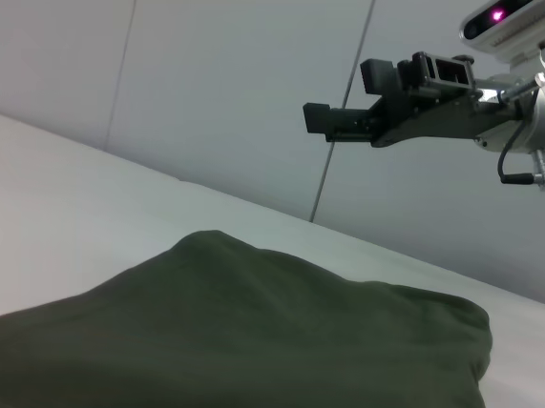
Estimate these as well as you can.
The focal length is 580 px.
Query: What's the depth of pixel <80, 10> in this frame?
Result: 99.9 centimeters.
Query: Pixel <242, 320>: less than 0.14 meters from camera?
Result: No.
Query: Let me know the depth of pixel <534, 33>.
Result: 41.6 centimeters.
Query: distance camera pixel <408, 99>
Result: 31.6 centimeters.
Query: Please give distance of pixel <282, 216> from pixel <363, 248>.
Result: 12.7 centimeters.
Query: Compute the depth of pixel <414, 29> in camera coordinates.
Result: 80.1 centimeters.
